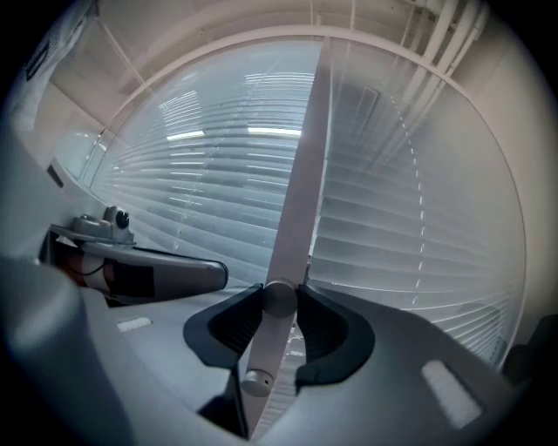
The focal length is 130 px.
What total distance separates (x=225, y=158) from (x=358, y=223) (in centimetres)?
21.6

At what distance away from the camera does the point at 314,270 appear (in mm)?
137

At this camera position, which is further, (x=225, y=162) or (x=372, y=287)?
(x=225, y=162)

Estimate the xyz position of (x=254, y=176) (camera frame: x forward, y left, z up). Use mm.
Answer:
(178, 36, 63)

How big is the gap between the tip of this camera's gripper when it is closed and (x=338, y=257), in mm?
80

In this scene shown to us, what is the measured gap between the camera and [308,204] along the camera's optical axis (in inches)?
4.44

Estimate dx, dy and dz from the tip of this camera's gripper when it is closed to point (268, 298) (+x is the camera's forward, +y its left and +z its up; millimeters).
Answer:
(-9, 2, -10)

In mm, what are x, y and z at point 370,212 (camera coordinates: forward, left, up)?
(143, -110, 11)

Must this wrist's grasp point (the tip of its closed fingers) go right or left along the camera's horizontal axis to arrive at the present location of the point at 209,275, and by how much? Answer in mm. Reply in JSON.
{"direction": "left", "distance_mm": 43}

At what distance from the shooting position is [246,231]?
161 millimetres

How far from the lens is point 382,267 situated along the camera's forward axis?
12.8 cm

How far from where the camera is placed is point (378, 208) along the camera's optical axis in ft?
0.47

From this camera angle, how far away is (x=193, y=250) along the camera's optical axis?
16.5 cm

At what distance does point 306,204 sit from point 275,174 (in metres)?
0.08

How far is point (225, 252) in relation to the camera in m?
0.16

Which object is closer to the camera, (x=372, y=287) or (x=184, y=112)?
(x=372, y=287)

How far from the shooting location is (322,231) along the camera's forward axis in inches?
5.73

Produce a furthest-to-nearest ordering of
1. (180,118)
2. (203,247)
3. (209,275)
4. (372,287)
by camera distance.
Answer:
(180,118)
(203,247)
(372,287)
(209,275)

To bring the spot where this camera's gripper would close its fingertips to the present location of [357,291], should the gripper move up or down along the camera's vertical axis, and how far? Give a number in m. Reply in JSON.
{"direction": "down", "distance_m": 0.027}

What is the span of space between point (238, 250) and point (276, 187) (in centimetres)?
9.4

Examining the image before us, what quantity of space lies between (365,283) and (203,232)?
0.22m

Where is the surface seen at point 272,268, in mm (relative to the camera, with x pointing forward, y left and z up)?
(106, 6, -40)

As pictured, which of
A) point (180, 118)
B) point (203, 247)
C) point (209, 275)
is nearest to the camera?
point (209, 275)

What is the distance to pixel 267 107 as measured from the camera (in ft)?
0.69

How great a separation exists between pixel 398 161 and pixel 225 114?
0.34 m

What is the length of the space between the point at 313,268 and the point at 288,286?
0.05 m

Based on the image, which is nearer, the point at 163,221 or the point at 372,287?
the point at 372,287
